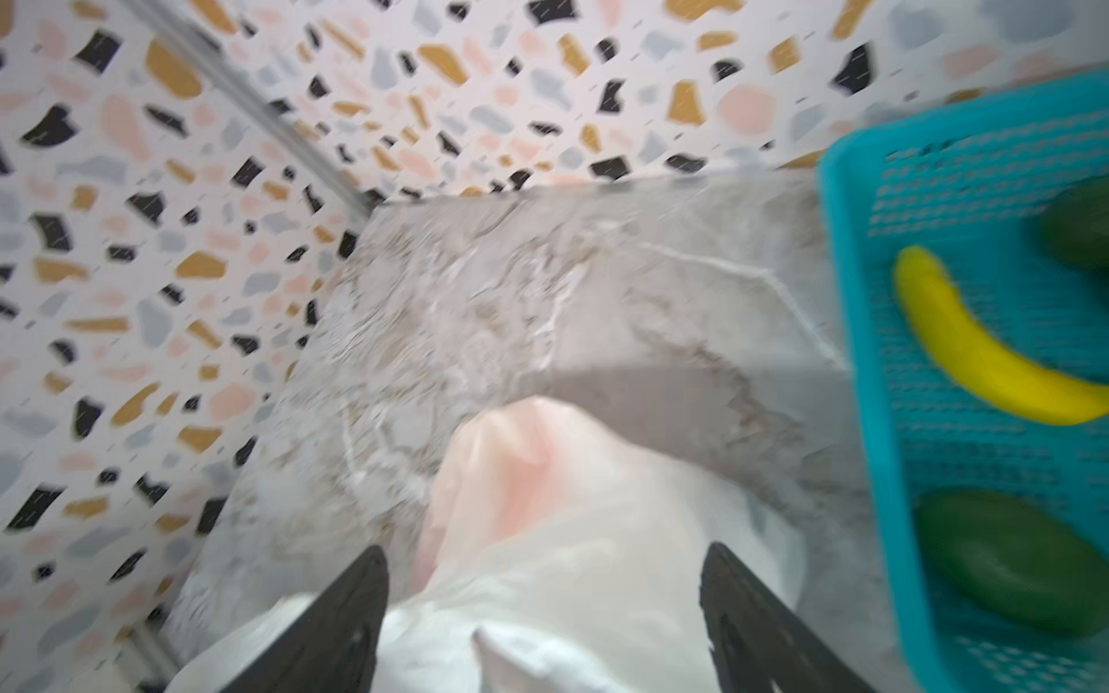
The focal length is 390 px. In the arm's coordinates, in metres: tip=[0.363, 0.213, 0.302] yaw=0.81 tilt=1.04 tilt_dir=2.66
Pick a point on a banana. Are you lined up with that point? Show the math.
Banana: pixel (983, 360)
Spot straight below the gripper: (687, 572)
Offset right in the image ≈ 0.224 m
Offset up in the image ≈ 0.118 m
Image right, in the arm's axes = (cos(yaw), sin(yaw)) = (cos(0.81), sin(0.81)) = (0.689, 0.724)
Image up, in the arm's axes = (-sin(yaw), cos(yaw)) = (-0.724, 0.689)
Move = offset right · image right + offset up · image up = 0.224 · (0.689, 0.724) + 0.118 · (-0.724, 0.689) = (0.069, 0.243) m
New position = tip + move = (0.363, 0.213) + (0.069, 0.243) = (0.432, 0.456) m
Length of the move = √(0.069² + 0.243²) = 0.253 m
Lined up (within 0.02 m)? 0.253 ≥ 0.02, so no
